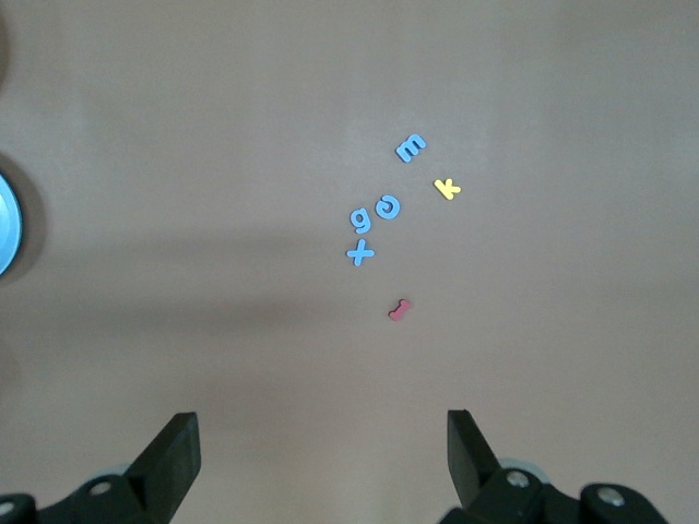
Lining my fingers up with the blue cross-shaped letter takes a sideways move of 2.3 centimeters right.
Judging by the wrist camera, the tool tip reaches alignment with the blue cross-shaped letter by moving up.
